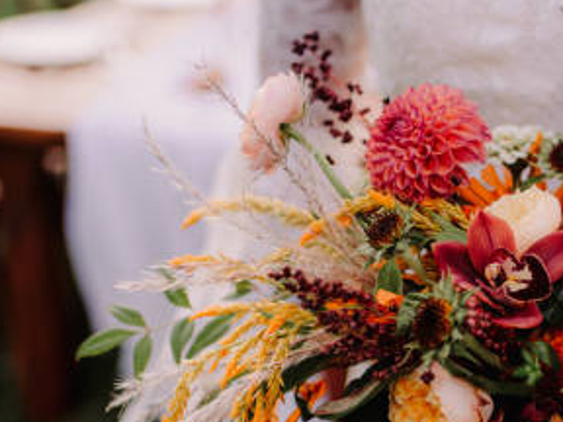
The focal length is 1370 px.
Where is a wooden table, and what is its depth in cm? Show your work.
Pixel: (30, 198)
Opposite edges: (10, 65), (45, 421)
Apparent size = √((45 - 10)² + (421 - 65)²) = 358 px
Physical size ≈ 74.7 cm
Distance = focal length · physical size / apparent size = 1370 · 74.7 / 358 = 285.9 cm
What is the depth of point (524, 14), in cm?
170.5
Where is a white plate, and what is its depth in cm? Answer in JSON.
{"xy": [47, 40], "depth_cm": 291.9}
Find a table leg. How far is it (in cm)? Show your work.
Pixel: (32, 274)
Opposite edges: (12, 145), (53, 419)
Apparent size = √((53 - 12)² + (419 - 145)²) = 277 px
Physical size ≈ 59.3 cm
Distance = focal length · physical size / apparent size = 1370 · 59.3 / 277 = 293.3 cm
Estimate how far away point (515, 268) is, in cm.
144.5
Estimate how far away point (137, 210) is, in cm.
275.0
